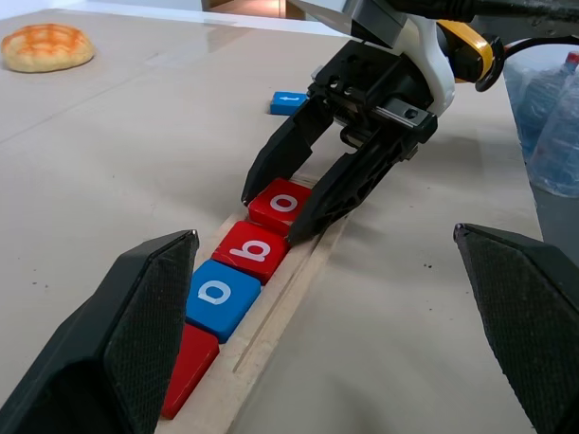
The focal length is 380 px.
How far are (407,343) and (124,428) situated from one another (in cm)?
12.4

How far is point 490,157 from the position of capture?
289 mm

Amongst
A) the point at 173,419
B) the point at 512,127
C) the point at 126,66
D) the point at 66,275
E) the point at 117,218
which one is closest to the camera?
the point at 173,419

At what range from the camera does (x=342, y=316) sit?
0.17m

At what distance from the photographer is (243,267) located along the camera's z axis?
0.18 meters

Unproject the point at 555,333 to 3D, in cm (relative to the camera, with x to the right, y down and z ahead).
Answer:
(4.7, 2.1, 6.4)

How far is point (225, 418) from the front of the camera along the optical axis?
0.13m

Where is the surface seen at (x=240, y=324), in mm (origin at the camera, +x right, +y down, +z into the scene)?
(-21, 46, 160)

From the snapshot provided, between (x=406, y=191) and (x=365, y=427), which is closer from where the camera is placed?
(x=365, y=427)

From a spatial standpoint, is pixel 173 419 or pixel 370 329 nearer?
pixel 173 419

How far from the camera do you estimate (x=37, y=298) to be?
0.17 m

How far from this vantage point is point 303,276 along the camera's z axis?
18.4 cm

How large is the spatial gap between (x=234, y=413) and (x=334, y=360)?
0.144 ft

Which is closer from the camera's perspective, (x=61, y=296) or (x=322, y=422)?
(x=322, y=422)

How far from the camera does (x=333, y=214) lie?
0.19 meters

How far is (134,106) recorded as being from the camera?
0.35 m

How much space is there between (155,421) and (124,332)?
2.4 centimetres

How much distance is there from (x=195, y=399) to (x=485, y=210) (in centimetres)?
20.2

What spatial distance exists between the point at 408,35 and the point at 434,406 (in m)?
0.16

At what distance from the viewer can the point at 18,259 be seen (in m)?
0.20

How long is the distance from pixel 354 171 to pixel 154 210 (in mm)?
124

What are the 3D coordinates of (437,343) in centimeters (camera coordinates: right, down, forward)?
(6.4, 5.5, 15.8)

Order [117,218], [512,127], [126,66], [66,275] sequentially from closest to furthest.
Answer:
1. [66,275]
2. [117,218]
3. [512,127]
4. [126,66]
